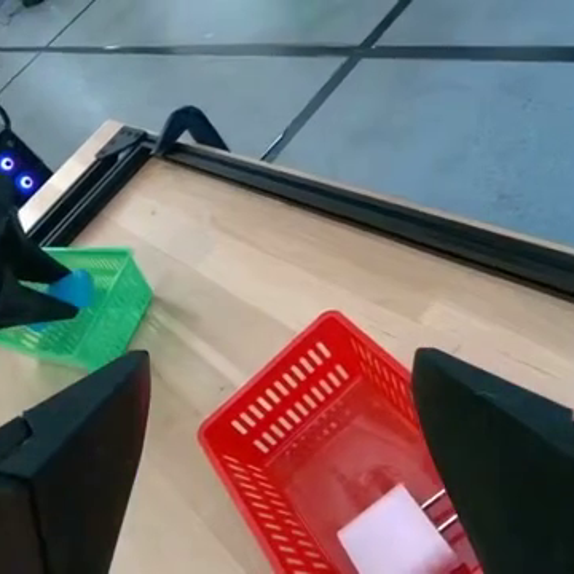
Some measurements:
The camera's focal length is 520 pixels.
Q1. what sideways move puts the gripper in line with the red basket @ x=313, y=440 (cm)? Reply in plain English.
A1. 3.6 centimetres right, roughly.

Q2. Would the gripper still be short of the red basket after advancing 35 centimetres in the direction it points?
A2. no

Q3. where's the small white charger block @ x=391, y=539 from the tool tip, lateral vertical and depth
(in cm) Reply in plain English.
A3. Head 6.3 centimetres right, 14.9 centimetres down and 9.6 centimetres forward.

Q4. In the gripper frame, what's the up/down move from the current aim to the red basket (cm)? Reply in plain English.
A4. Approximately 15.3 centimetres down.

